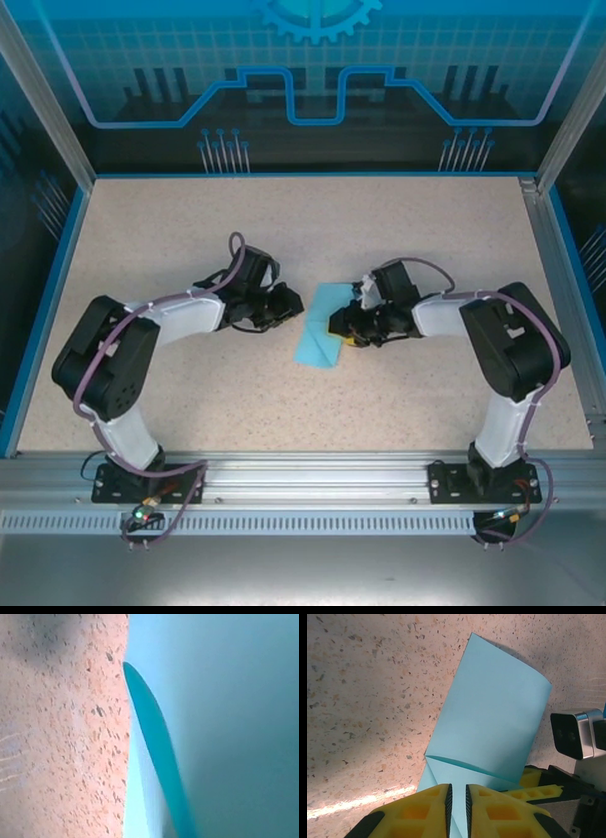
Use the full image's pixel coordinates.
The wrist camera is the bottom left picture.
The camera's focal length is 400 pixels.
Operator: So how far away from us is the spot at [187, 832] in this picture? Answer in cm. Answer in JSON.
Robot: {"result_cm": 9.8}
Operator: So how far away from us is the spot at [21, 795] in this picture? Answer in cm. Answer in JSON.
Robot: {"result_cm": 33.8}
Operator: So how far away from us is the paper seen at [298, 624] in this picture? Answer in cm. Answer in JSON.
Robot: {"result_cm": 6.7}
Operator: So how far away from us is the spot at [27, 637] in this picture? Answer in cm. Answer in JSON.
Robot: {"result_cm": 21.0}
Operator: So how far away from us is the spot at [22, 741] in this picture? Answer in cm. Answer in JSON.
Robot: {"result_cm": 28.3}
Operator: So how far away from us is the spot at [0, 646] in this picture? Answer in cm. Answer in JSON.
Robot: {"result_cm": 26.1}
